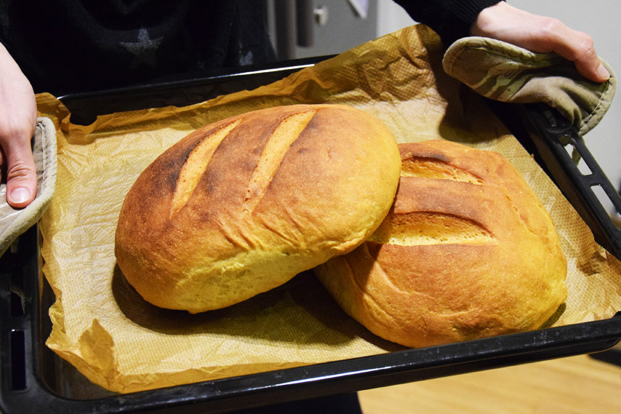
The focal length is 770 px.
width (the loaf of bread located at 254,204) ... 13.1 cm.
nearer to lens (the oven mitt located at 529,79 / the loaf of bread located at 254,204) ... The loaf of bread.
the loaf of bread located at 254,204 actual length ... 23.1 cm.
